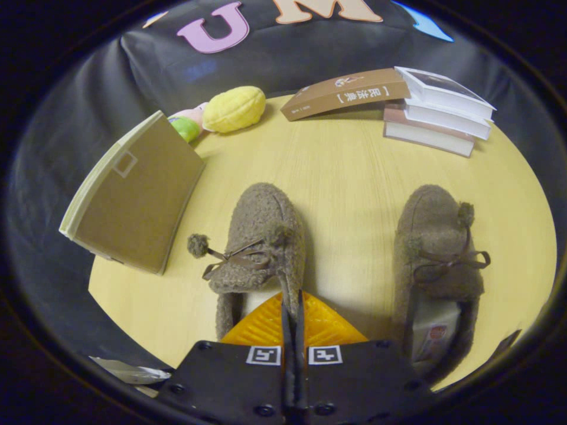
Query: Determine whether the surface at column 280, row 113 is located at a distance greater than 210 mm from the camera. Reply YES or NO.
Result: YES
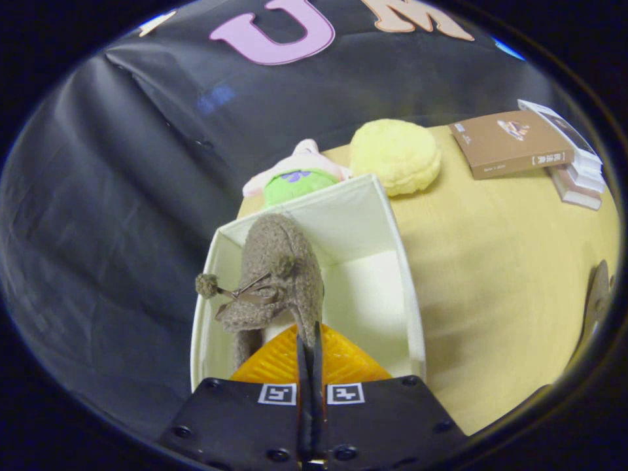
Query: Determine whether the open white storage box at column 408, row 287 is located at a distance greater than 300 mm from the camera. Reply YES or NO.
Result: NO
